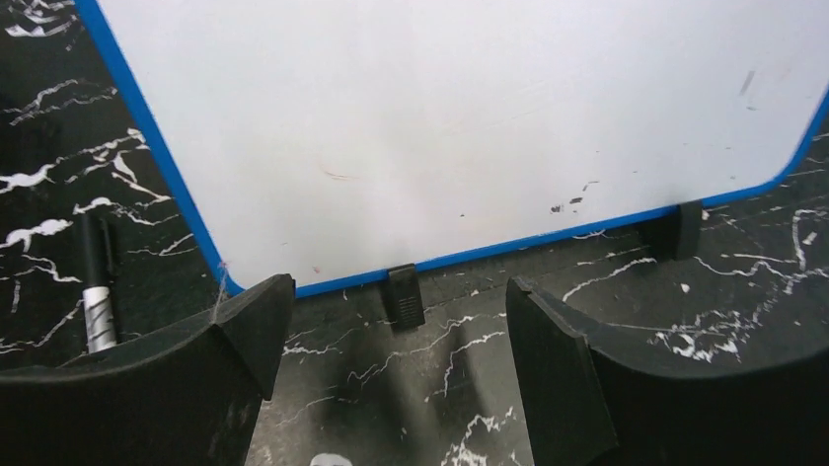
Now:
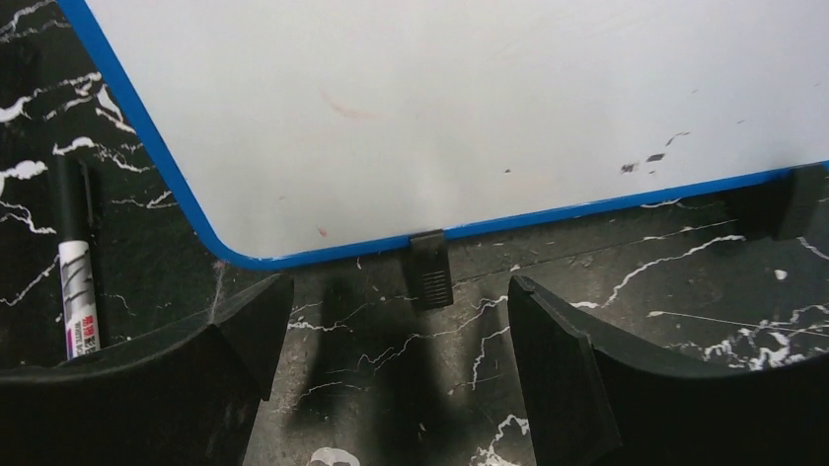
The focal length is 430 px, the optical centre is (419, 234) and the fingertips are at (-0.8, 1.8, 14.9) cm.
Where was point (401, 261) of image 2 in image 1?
[381, 291]
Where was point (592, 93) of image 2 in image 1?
[522, 155]
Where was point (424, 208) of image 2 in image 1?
[399, 247]
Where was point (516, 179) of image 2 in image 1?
[470, 221]
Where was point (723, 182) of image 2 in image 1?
[632, 216]
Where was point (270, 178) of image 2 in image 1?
[276, 227]
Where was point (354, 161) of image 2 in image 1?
[342, 213]
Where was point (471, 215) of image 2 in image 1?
[436, 251]
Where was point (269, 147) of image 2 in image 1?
[275, 203]
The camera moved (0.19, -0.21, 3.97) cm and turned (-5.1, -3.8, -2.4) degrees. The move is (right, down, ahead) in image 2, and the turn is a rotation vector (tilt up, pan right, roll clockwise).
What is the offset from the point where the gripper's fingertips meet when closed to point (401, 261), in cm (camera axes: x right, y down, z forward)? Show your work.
Same point in image 1: (381, 291)
Lens distortion: small, but the shift is too small to rely on once the turn is undone
Depth: about 18.7 cm
Right of the camera = (x - centre x) * depth / focal length = (401 - 419) * 18.7 / 430 = -0.8 cm
Down from the camera = (y - centre y) * depth / focal length = (261 - 234) * 18.7 / 430 = 1.2 cm
Offset = (right, down, depth) - fingertips = (-0.8, 1.2, 18.7) - (-0.8, 1.8, 14.9) = (0.0, -0.6, 3.8) cm
Between the fingers? no
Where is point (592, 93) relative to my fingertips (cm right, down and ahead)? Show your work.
Same point in image 1: (522, 155)
Lens distortion: small
Without the rotation = (522, 155) rotated by (5.1, 3.8, 2.4) degrees = (559, 118)
Parallax in x = 559 - 592 = -33 px
Pixels from centre = 559 - 419 = 140 px
Depth = (focal length * move right - pixels from centre * move ahead) / parallax = (430 * 0.19 - 140 * 3.97) / (-33) = (81.7 - 555.8) / (-33) = -474.1 / (-33) = 14.4 cm
Right of the camera = (x - centre x) * depth / focal length = (592 - 419) * 14.4 / 430 = 5.8 cm
Down from the camera = (y - centre y) * depth / focal length = (93 - 234) * 14.4 / 430 = -4.7 cm
Offset = (right, down, depth) - fingertips = (5.8, -4.7, 14.4) - (-0.8, 1.8, 14.9) = (6.6, -6.5, -0.5) cm
Between the fingers? no
